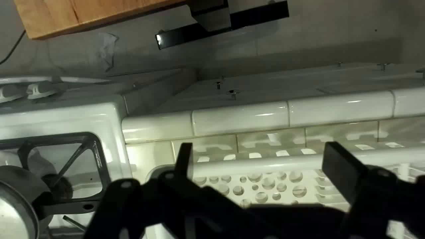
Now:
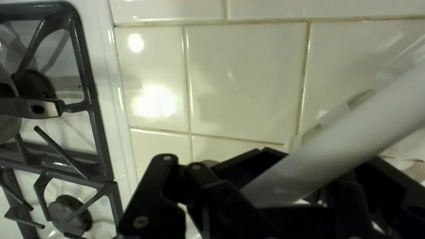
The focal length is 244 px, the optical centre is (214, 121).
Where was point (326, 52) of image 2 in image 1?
[246, 145]
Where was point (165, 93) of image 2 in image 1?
hidden
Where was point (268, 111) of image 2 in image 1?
[224, 177]
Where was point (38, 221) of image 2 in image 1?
out of view
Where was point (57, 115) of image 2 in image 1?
hidden
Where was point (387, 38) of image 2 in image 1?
[270, 137]
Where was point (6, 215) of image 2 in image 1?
out of view
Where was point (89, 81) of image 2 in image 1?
[107, 177]
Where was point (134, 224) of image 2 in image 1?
on the gripper
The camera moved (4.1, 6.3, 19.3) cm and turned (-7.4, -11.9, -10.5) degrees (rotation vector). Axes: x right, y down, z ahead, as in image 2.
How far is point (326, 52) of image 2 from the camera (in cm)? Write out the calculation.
Match in image 1: (246, 145)
Lens distortion: small
Without the rotation = (246, 145) rotated by (7.4, 11.9, 10.5) degrees = (297, 124)
Shift in y = 124 - 52 = 72 px
Pixels from centre = 124 - 121 = 3 px
Depth = (focal length × move down - pixels from centre × move ahead) / shift = (244 × 6.3 - 3 × 19.3) / 72 = (1537.2 - 57.9) / 72 = 1479.3 / 72 = 20.5 cm
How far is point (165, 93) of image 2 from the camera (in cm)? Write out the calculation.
Match in image 1: hidden, so can't triangulate
Estimated depth ≈ 26.1 cm
